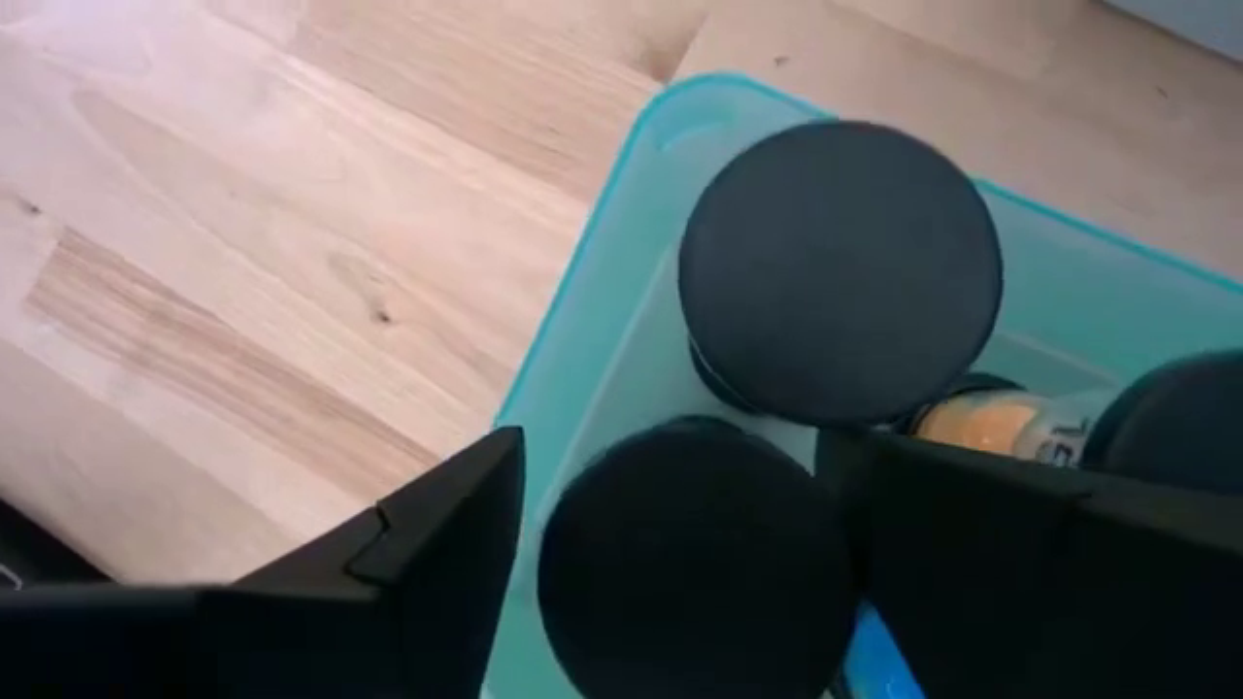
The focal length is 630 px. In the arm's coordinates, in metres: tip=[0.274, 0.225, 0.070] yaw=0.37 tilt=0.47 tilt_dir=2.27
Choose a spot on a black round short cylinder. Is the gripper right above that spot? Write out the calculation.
Black round short cylinder: pixel (690, 565)
Where the gripper would land: (680, 455)
Gap right in the picture ≈ 0.003 m
Gap up in the picture ≈ -0.013 m
Picture right, in the arm's axes = (cos(yaw), sin(yaw)) = (cos(0.37), sin(0.37)) = (0.932, 0.362)
Picture up, in the arm's axes = (-sin(yaw), cos(yaw)) = (-0.362, 0.932)
Move = gap right · picture right + gap up · picture up = 0.003 · (0.932, 0.362) + (-0.013) · (-0.362, 0.932) = (0.008, -0.011) m
Target = tip + move = (0.274, 0.225) + (0.008, -0.011) = (0.282, 0.214) m
Distance to move = √(0.008² + (-0.011)²) = 0.014 m
Lined up (within 0.02 m)? 0.014 < 0.02, so yes
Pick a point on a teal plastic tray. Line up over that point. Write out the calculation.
Teal plastic tray: pixel (585, 350)
Where the gripper would land: (680, 455)
Gap right in the picture ≈ -0.036 m
Gap up in the picture ≈ 0.025 m
Picture right, in the arm's axes = (cos(yaw), sin(yaw)) = (cos(0.37), sin(0.37)) = (0.932, 0.362)
Picture up, in the arm's axes = (-sin(yaw), cos(yaw)) = (-0.362, 0.932)
Move = gap right · picture right + gap up · picture up = -0.036 · (0.932, 0.362) + 0.025 · (-0.362, 0.932) = (-0.043, 0.010) m
Target = tip + move = (0.274, 0.225) + (-0.043, 0.010) = (0.231, 0.235) m
Distance to move = √((-0.043)² + 0.010²) = 0.044 m
Already lined up (within 0.02 m)? 0.044 ≥ 0.02, so no
